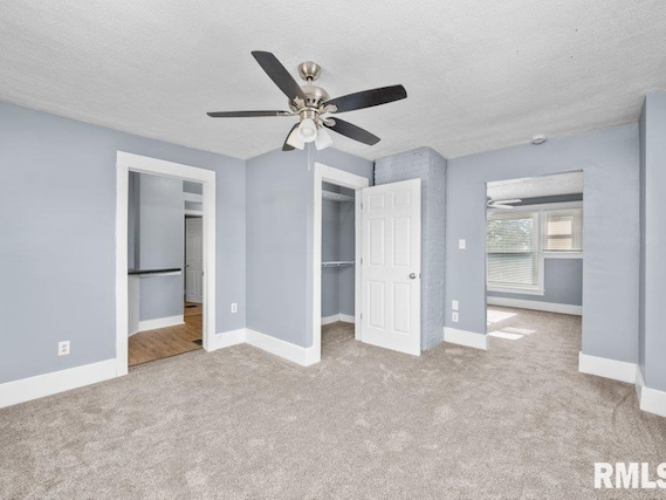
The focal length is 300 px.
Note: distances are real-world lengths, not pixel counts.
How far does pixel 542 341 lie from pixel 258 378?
12.7 feet

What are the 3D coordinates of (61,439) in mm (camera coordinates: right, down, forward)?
(-1824, 1272, 2032)

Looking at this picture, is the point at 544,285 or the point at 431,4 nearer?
the point at 431,4

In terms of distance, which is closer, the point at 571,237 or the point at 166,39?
the point at 166,39

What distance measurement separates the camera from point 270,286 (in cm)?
380

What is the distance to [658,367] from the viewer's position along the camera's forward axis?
2.39m

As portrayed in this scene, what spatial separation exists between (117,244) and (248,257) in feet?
4.90

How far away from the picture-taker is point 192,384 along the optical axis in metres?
2.86

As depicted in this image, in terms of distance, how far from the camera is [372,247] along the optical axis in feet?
13.3

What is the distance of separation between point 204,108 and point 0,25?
119 centimetres

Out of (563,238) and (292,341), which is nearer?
(292,341)

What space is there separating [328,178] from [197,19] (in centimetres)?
217

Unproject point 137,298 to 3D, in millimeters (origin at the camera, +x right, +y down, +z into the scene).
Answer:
(-2888, 707, 4474)

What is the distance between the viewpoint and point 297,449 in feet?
6.37

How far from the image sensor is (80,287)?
286 cm

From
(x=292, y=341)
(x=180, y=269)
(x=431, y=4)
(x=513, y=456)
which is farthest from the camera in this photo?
(x=180, y=269)

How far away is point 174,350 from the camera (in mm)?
3770

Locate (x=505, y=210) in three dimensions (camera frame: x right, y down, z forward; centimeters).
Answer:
(384, -89, 682)

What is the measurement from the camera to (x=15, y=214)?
2.54 meters

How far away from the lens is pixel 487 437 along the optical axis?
2068 millimetres

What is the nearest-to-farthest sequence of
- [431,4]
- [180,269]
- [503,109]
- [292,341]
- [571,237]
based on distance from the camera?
[431,4] < [503,109] < [292,341] < [180,269] < [571,237]

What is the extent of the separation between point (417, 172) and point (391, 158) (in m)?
0.44

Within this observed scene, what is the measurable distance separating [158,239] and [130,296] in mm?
995
